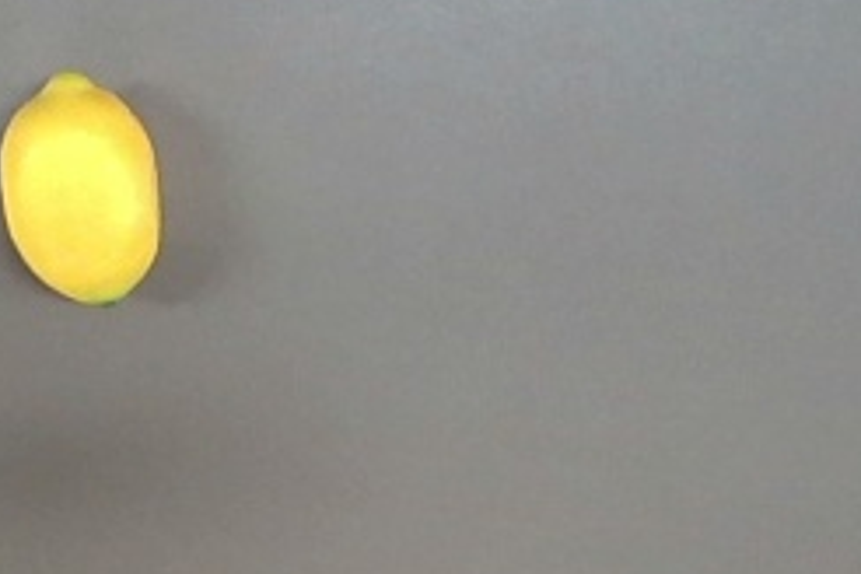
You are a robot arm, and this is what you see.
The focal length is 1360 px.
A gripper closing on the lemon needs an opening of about 5.9 cm.
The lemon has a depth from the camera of 51.2 cm.
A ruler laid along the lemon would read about 8.8 cm.
